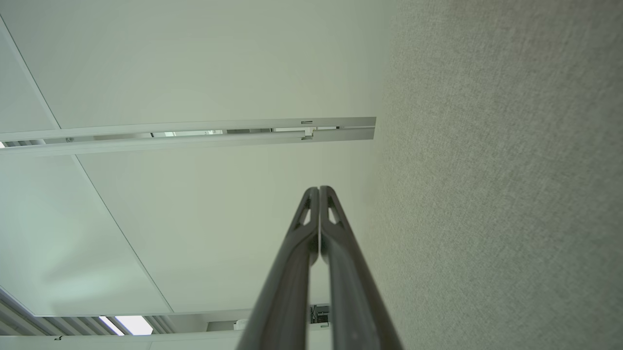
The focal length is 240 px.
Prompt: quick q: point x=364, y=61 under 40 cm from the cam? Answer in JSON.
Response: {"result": false}

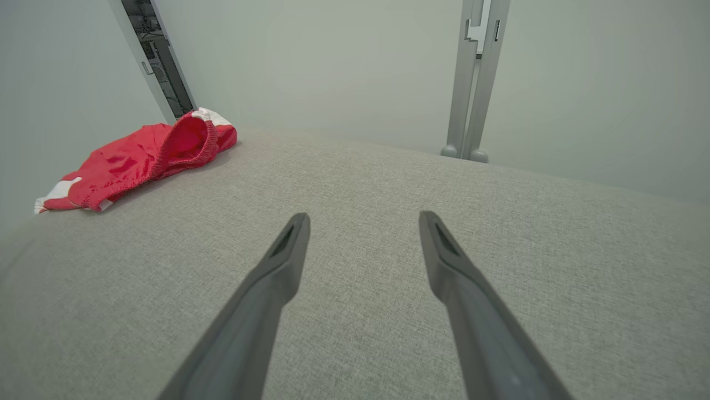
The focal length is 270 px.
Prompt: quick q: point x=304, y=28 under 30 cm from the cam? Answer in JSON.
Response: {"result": false}

